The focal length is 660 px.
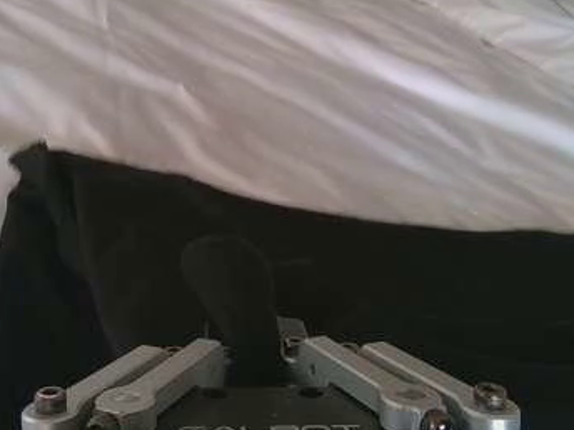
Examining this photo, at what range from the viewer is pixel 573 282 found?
454 mm

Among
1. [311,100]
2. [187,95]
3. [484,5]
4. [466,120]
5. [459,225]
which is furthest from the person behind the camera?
[484,5]

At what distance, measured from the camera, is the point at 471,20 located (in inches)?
48.72

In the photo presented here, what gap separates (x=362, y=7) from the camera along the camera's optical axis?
1041 mm

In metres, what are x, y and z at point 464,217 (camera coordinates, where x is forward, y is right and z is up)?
(0.535, 0.138, -0.001)

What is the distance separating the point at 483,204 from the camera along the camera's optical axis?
1.882ft

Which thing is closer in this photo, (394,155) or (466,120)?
(394,155)

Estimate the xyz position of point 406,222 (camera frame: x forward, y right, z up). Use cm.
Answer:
(49.5, 8.6, -0.5)

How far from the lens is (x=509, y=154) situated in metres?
0.70

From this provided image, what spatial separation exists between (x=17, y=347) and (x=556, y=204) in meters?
0.51

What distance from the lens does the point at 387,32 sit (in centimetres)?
91.3

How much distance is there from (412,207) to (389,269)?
13.4cm

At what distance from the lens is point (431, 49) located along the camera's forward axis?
883 millimetres

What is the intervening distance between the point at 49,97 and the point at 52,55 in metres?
0.08

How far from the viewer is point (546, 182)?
0.66 metres

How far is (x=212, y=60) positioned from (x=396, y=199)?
26.3 centimetres

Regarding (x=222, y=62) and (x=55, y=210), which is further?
(x=222, y=62)
